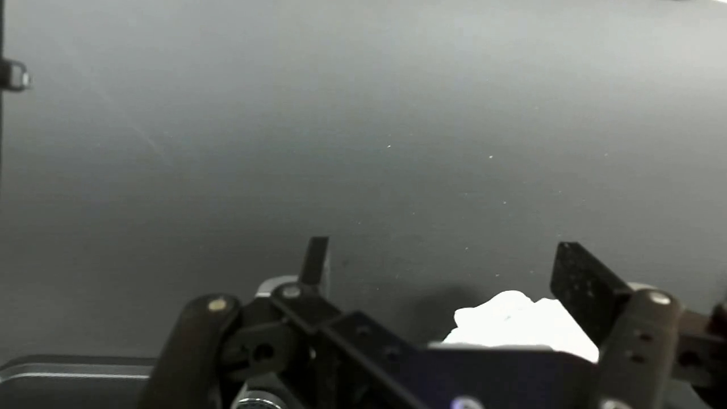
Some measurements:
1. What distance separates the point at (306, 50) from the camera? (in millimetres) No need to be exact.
roughly 438 mm
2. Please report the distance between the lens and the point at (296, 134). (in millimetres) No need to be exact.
roughly 458 mm
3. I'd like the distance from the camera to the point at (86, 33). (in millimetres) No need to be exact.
roughly 411 mm
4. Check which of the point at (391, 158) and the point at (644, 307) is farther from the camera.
the point at (391, 158)
